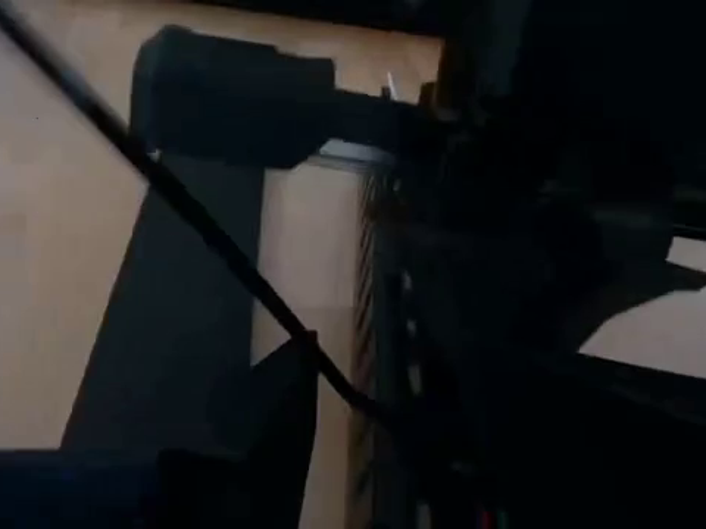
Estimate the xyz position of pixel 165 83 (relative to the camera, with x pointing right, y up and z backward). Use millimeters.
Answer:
(-30, 29, -75)

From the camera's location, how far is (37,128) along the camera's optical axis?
0.715ft

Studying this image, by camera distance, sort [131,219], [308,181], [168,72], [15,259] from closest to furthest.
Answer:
[168,72] → [15,259] → [131,219] → [308,181]

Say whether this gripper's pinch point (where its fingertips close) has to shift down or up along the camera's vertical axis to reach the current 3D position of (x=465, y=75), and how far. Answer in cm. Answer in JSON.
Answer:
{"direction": "up", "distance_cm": 5.9}

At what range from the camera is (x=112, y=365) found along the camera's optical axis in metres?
0.144

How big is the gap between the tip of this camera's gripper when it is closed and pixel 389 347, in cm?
2.4

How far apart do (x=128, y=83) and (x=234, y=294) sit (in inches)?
6.29

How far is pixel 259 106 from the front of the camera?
8.0 cm

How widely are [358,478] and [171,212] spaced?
0.124 metres

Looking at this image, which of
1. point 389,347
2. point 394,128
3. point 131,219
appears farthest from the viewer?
point 131,219

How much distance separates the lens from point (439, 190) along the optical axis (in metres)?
0.107

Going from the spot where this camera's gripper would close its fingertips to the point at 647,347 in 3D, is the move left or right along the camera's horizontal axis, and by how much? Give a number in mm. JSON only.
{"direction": "right", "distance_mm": 121}

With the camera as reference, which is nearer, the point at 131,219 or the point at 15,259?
the point at 15,259

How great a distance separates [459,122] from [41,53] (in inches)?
10.49

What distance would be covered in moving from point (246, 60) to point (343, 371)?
114 mm

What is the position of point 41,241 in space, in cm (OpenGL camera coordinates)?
(-11.7, 0.9, -17.6)

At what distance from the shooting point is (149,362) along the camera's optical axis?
147 millimetres

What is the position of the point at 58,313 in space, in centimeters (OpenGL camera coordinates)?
(-9.9, -1.7, -15.8)

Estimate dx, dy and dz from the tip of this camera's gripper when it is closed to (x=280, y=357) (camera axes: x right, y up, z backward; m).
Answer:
(-0.022, 0.003, 0.022)

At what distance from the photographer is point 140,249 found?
0.574ft

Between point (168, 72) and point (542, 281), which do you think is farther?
point (542, 281)

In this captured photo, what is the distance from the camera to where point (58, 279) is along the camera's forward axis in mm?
167

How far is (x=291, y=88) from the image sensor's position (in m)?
0.080

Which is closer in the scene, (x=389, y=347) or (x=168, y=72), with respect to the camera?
(x=168, y=72)

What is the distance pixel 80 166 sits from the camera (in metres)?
0.207

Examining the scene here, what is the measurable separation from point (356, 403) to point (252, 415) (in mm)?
95

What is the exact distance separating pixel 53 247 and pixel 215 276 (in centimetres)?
6.2
